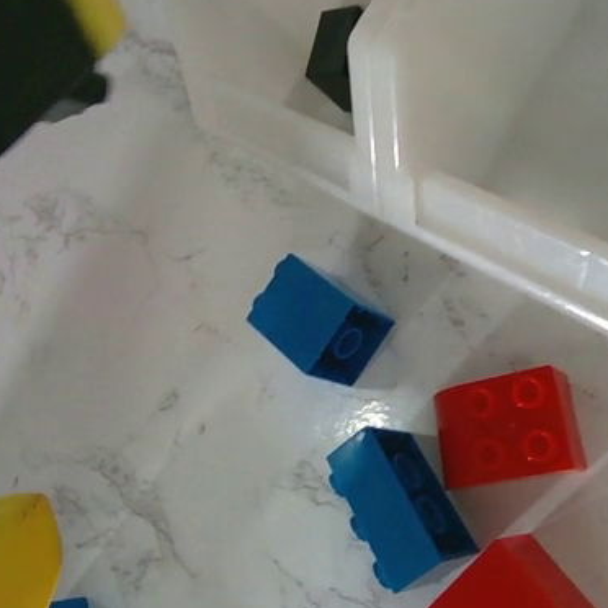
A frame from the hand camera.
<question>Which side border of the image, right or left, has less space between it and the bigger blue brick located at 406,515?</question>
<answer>right</answer>
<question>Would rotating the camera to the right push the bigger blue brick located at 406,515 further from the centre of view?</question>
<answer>no</answer>
